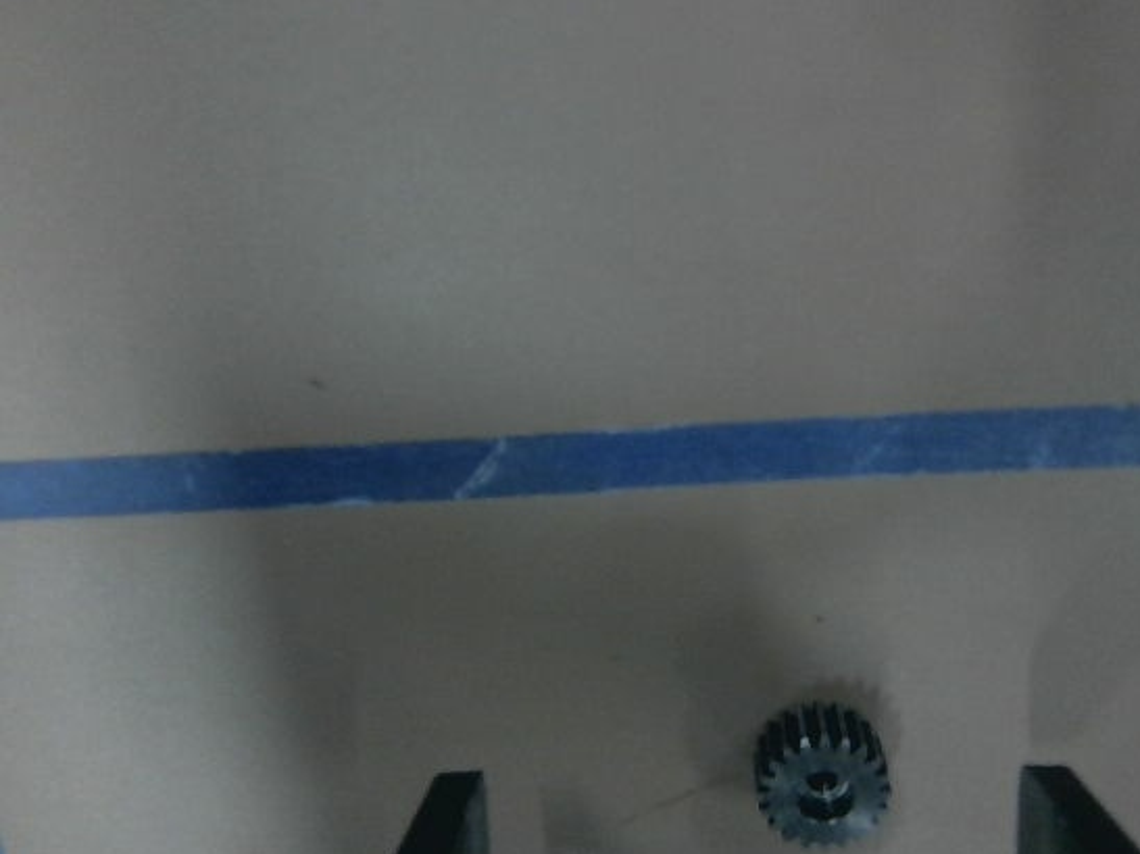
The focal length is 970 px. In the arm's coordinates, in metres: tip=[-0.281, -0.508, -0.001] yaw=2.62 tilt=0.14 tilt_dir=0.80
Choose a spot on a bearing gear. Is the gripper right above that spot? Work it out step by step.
Bearing gear: pixel (822, 771)
Spot straight below the gripper: (747, 792)
Gap right in the picture ~ 0.011 m
Gap up in the picture ~ 0.004 m
Picture right, in the arm's axes = (cos(yaw), sin(yaw)) = (cos(2.62), sin(2.62)) = (-0.867, 0.498)
Picture up, in the arm's axes = (-sin(yaw), cos(yaw)) = (-0.498, -0.867)
Move = gap right * picture right + gap up * picture up = 0.011 * (-0.867, 0.498) + 0.004 * (-0.498, -0.867) = (-0.012, 0.002) m
New position = tip + move = (-0.281, -0.508) + (-0.012, 0.002) = (-0.293, -0.506) m
Distance to move = sqrt((-0.012)**2 + 0.002**2) = 0.012 m
Lined up (within 0.02 m)? 0.012 < 0.02, so yes
